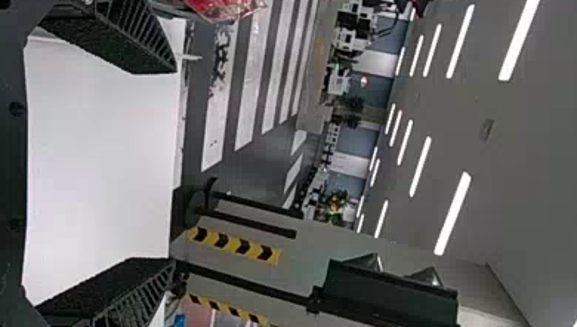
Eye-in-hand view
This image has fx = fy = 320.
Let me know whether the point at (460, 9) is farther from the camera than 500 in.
no
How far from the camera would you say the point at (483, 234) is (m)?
3.237 m from the camera.
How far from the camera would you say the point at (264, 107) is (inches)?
That's 160.1 in.
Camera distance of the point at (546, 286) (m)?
2.194 m or so.
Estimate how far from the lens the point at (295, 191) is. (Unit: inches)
Somewhere near 376.9 in.
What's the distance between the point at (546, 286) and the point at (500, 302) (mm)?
Close to 393 mm.
